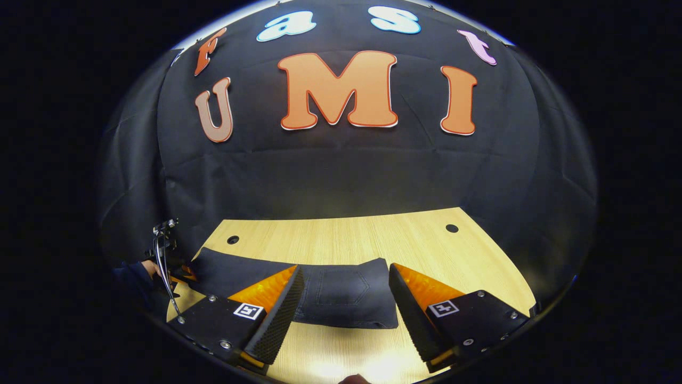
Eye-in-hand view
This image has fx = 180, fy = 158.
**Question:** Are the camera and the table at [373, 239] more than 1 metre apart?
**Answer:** no

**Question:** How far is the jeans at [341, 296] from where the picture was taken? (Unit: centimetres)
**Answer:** about 32.5 centimetres

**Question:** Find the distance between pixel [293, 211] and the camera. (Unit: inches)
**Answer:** about 27.2 inches

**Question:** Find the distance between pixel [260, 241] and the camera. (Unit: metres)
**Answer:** about 0.570 metres

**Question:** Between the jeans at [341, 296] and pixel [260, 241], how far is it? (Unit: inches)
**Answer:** about 15.6 inches

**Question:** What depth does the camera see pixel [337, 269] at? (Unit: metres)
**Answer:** about 0.423 metres

